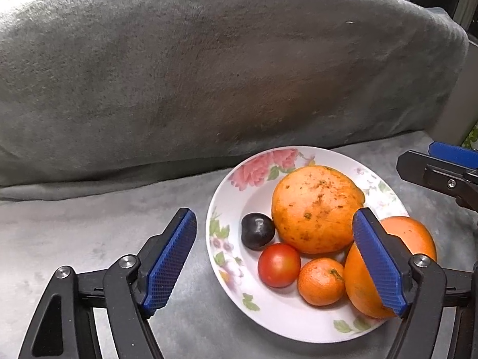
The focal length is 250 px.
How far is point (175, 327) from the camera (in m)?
0.129
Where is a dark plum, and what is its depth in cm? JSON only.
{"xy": [258, 227], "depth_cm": 17.7}
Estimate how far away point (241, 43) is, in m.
0.163
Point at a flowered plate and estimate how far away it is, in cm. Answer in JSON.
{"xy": [244, 190], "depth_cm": 20.8}
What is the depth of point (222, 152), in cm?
23.0
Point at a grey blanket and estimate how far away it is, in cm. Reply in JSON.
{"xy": [126, 63], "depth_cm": 13.3}
